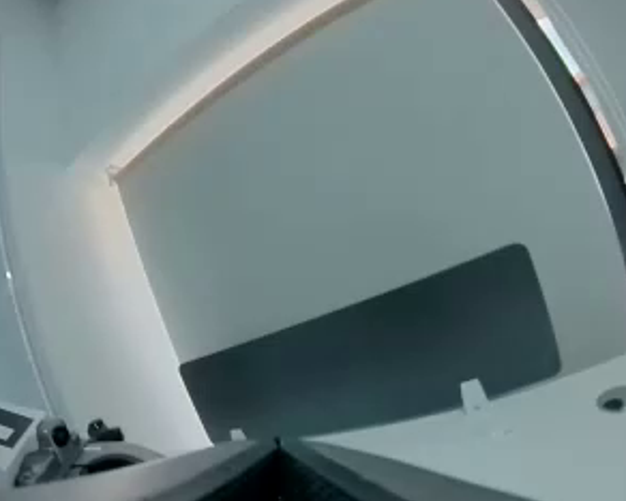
Quick sanity check: the point at (x=245, y=463) more than 4.3 cm out from the camera? (yes/no)
Answer: Yes.
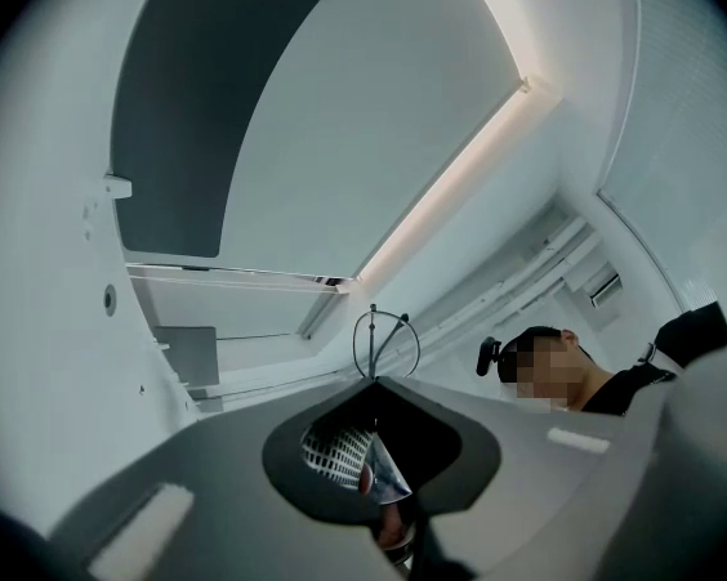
Quick sanity check: the point at (x=241, y=291) more than 42 cm out from the camera? (yes/no)
Answer: Yes.
